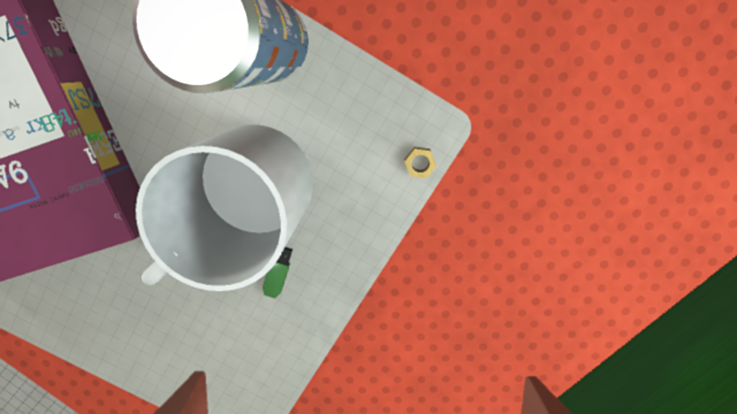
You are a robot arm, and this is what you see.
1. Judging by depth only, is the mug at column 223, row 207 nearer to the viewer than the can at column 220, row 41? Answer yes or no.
no
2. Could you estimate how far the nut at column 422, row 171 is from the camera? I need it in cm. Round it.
about 34 cm
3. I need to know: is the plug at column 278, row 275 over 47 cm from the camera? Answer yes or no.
no
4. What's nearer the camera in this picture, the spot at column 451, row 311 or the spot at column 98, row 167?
the spot at column 98, row 167
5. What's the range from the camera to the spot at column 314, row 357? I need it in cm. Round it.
about 39 cm
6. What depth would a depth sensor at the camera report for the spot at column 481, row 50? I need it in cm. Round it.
about 32 cm
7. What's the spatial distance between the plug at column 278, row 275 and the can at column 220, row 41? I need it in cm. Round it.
about 20 cm
